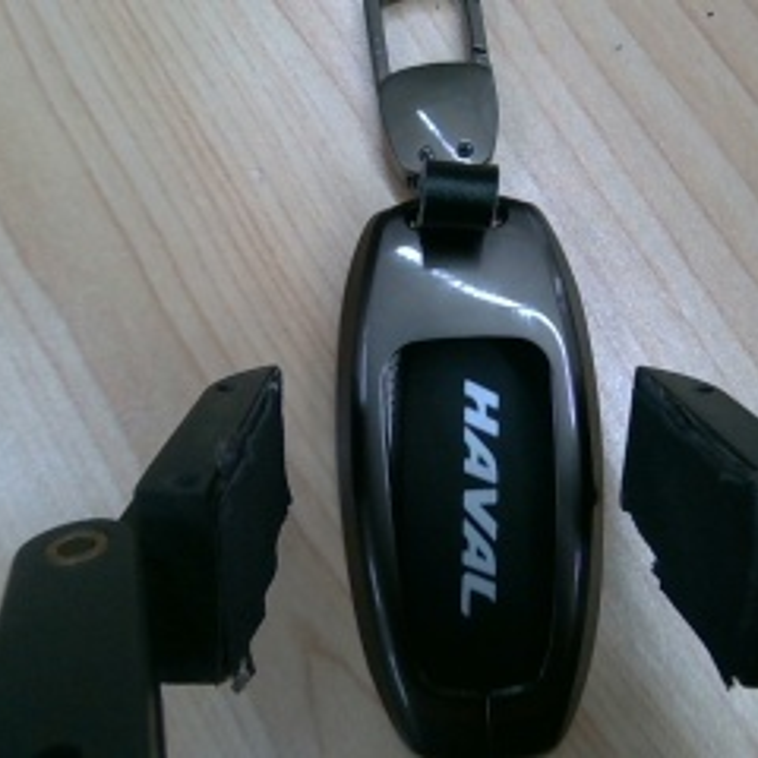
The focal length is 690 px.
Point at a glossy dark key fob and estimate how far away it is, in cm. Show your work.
Location: (465, 367)
Edge pixels: (342, 481), (595, 474)
Size in the image = √((595 − 342)² + (481 − 474)²) = 253 px
Physical size ≈ 3.8 cm
Depth = focal length × physical size / size in the image = 690 × 3.8 / 253 = 10.4 cm
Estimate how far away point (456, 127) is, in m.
0.120
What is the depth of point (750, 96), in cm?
12.7
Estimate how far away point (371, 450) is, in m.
0.105
